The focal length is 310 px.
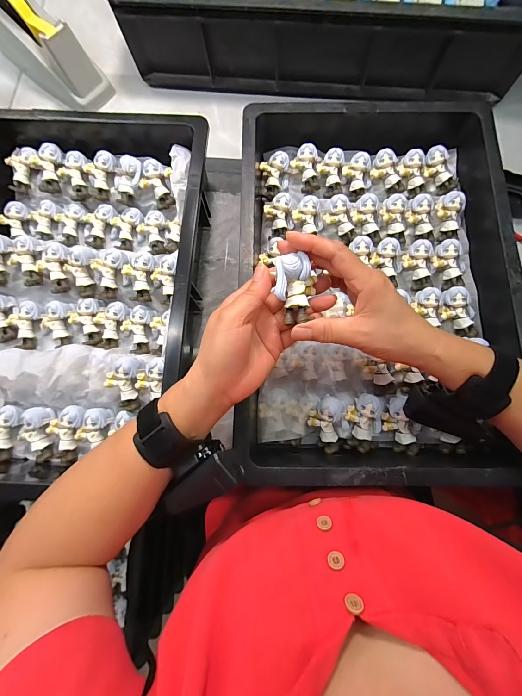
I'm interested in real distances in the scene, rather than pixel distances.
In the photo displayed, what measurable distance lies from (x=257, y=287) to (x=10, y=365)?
1.057 ft

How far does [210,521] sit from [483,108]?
2.124ft

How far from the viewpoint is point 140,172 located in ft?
1.292

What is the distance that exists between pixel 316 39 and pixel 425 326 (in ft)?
1.410

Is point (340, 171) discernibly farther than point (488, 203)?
Yes

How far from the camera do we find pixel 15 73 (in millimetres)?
502

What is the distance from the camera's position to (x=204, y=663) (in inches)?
6.66

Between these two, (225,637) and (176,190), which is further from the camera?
(176,190)

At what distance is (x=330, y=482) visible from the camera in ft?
0.953

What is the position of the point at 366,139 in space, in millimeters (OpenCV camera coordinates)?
(148, -291, 407)

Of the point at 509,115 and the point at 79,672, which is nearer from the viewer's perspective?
the point at 79,672

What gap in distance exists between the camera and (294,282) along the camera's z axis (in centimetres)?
26.0

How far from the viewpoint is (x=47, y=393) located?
37.9 centimetres

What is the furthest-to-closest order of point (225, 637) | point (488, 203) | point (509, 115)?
point (509, 115) > point (488, 203) > point (225, 637)

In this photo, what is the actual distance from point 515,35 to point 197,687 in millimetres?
668

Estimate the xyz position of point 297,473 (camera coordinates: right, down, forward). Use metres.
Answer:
(0.036, 0.117, 0.294)

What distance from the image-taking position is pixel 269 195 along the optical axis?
401 mm

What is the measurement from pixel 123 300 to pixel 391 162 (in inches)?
15.47

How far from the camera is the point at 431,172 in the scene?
1.273ft

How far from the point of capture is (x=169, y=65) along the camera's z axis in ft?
1.459

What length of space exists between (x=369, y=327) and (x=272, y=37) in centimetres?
43.2

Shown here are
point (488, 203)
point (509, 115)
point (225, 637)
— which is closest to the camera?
point (225, 637)

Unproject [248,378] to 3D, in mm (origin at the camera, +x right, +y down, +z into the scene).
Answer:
(-9, 25, 257)
